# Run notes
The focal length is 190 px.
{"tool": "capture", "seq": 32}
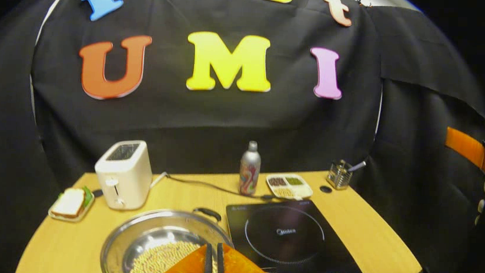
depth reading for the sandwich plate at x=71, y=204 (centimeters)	32.5
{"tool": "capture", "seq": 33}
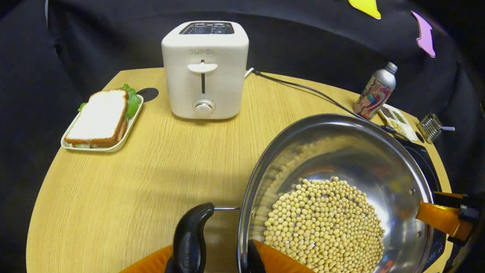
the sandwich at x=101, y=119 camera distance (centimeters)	23.0
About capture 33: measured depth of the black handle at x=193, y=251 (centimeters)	9.2
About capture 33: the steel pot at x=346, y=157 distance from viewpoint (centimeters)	21.9
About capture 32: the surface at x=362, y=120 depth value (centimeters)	78.7
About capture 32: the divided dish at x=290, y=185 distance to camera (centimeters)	61.6
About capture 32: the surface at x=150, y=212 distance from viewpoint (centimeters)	34.0
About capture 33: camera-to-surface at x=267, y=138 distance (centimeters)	29.1
